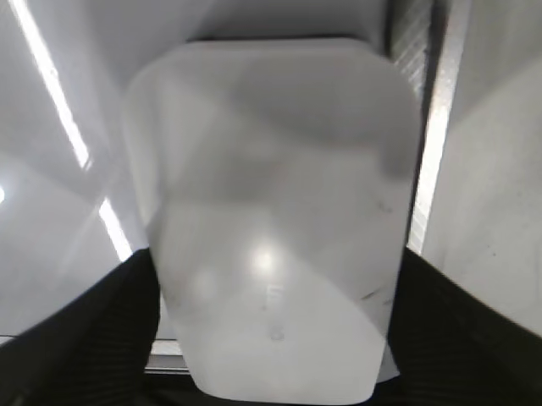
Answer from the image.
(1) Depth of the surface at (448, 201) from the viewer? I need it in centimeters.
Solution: 13.5 cm from the camera.
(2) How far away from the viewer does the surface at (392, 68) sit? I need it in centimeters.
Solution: Maybe 7.3 cm.
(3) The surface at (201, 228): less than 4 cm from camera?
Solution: Nope
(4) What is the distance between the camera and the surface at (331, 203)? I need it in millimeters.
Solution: Looks like 87 mm.
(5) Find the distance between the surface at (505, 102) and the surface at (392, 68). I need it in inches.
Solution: They're about 2.3 in apart.
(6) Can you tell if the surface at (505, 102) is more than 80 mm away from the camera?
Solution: Yep
